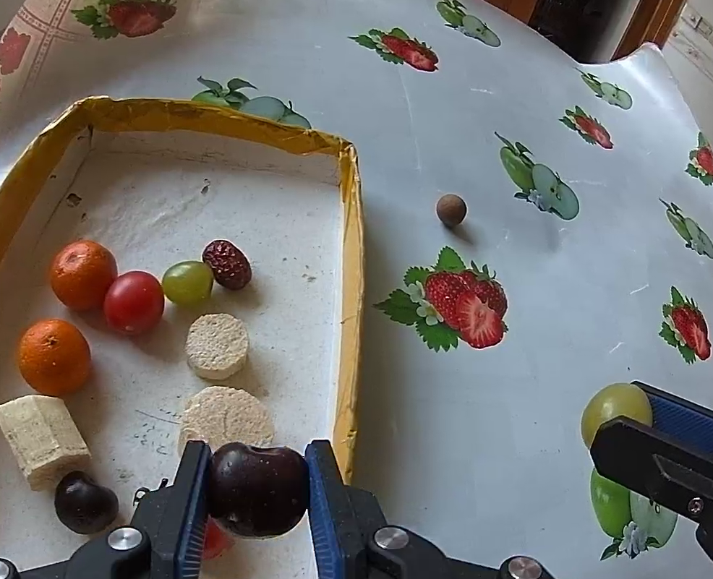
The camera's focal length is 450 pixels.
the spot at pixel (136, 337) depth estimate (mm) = 203
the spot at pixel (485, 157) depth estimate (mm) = 358
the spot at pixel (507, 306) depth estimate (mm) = 288
